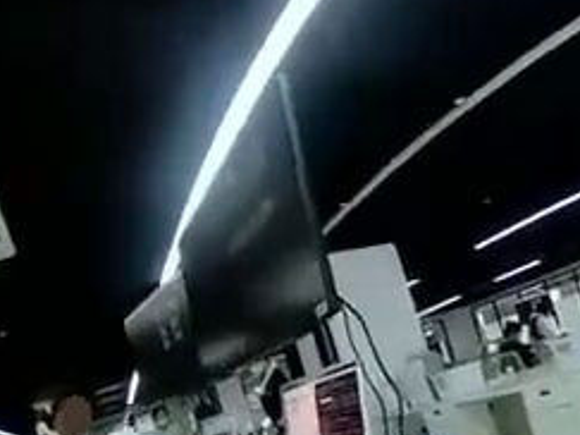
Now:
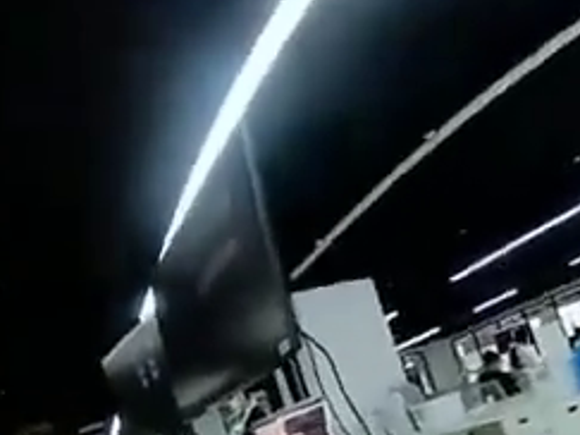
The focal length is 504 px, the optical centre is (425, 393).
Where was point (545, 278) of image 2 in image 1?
[568, 251]
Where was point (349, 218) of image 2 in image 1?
[375, 182]
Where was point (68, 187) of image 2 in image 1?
[90, 148]
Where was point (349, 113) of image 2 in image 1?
[378, 79]
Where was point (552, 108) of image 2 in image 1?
out of view
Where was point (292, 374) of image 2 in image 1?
[322, 338]
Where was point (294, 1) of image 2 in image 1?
out of view
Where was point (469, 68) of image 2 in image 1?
[500, 38]
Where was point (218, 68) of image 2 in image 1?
[246, 31]
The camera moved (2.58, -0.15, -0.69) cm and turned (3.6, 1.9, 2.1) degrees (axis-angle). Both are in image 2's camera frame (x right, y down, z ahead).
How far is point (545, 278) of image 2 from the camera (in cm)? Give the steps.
In image 1: (568, 251)
Lens distortion: too large to triangulate
Estimated depth: about 559.1 cm
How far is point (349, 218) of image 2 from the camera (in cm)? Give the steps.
In image 1: (375, 182)
Lens distortion: too large to triangulate
Estimated depth: about 384.0 cm
